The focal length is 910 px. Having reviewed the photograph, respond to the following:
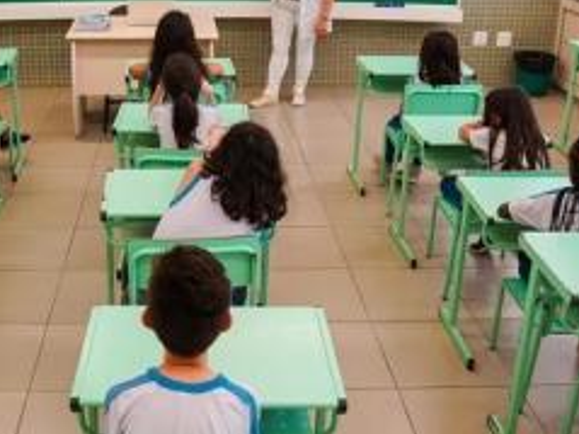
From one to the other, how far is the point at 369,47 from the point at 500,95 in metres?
4.22

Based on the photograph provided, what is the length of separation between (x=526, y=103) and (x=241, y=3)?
4.20 meters

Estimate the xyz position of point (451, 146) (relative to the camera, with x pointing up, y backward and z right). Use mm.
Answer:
(312, -4179, 712)

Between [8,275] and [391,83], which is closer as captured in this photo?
[8,275]

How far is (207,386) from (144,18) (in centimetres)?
523

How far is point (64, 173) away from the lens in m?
5.69

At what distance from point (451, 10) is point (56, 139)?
11.3 feet

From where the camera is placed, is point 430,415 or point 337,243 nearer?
point 430,415

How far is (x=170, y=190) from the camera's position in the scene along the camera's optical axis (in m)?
3.37

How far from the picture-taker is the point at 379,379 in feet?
11.7

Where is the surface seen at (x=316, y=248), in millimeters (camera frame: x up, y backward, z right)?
(-164, -4734, 129)

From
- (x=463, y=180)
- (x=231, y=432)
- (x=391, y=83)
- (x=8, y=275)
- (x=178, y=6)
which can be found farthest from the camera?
(x=178, y=6)

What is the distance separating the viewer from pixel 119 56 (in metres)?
6.40

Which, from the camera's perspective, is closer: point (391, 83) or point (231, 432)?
point (231, 432)

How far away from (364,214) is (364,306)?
113 centimetres

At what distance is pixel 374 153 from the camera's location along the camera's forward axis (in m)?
6.17

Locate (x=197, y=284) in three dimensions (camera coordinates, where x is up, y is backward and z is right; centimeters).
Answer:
(-14, -188, -19)

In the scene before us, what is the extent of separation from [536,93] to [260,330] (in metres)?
6.09

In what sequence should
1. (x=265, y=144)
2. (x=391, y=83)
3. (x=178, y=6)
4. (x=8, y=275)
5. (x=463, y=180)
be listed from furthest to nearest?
(x=178, y=6), (x=391, y=83), (x=8, y=275), (x=463, y=180), (x=265, y=144)

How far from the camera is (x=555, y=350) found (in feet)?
12.6

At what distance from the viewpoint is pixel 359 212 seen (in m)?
5.23

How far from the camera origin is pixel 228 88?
538cm

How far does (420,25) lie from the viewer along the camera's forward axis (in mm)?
7910
